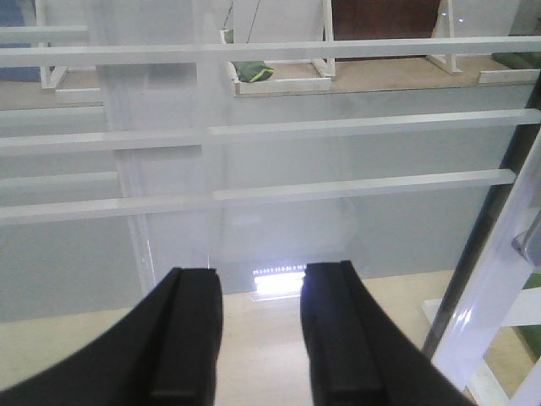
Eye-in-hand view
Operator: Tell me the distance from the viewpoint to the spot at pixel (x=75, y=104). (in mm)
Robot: About 319 mm
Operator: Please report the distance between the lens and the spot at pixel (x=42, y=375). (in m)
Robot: About 0.071 m
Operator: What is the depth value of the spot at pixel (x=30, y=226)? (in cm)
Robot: About 38.9 cm
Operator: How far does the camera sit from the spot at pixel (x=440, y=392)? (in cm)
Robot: About 7.2 cm
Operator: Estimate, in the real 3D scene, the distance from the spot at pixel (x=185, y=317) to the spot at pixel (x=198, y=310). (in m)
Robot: About 0.003 m
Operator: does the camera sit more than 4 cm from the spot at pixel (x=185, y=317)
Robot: Yep
